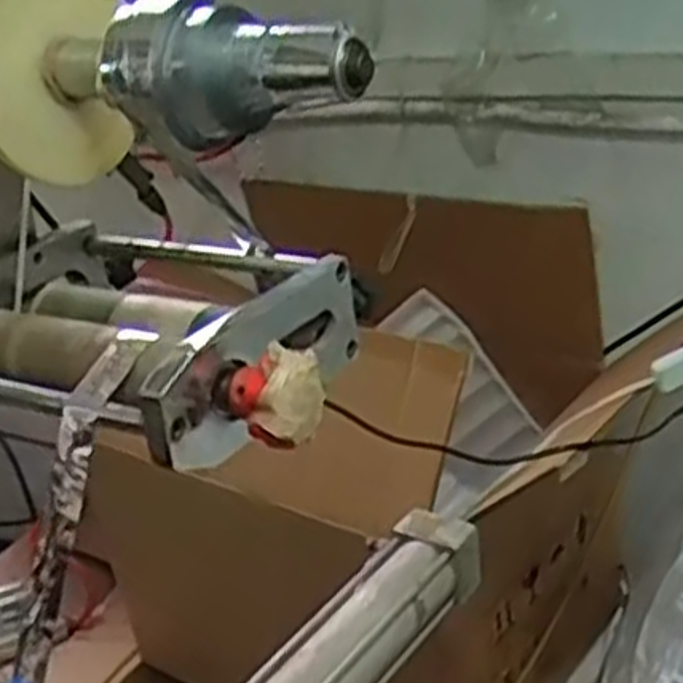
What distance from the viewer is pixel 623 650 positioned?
727 millimetres

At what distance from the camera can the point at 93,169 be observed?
19.63 inches

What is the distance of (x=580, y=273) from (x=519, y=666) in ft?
1.246

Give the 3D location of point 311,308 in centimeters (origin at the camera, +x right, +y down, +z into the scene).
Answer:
(-1.3, -1.4, 47.1)

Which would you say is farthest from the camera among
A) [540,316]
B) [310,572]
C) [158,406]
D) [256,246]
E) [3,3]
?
[540,316]

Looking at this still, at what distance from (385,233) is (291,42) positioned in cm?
71.4

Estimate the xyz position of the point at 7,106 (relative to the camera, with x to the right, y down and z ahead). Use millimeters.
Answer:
(-141, -99, 459)

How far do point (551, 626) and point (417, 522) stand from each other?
381 millimetres

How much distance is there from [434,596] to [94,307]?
27.6cm

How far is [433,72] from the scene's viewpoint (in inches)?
41.93

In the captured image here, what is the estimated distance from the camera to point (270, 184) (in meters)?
1.224

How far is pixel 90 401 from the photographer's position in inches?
16.41

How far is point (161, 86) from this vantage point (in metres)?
0.422

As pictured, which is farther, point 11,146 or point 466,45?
point 466,45

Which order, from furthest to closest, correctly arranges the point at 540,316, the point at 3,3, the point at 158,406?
the point at 540,316, the point at 3,3, the point at 158,406

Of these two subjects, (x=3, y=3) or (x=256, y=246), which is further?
(x=256, y=246)

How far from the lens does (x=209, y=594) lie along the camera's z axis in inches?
39.60

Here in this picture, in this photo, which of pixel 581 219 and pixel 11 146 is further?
pixel 581 219

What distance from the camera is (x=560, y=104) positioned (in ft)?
3.344

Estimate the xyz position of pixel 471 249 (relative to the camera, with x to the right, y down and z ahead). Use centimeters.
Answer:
(13.1, -9.2, 104.5)

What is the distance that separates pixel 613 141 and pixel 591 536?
0.411 m

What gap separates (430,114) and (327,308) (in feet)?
2.193

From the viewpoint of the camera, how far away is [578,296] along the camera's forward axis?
998 millimetres
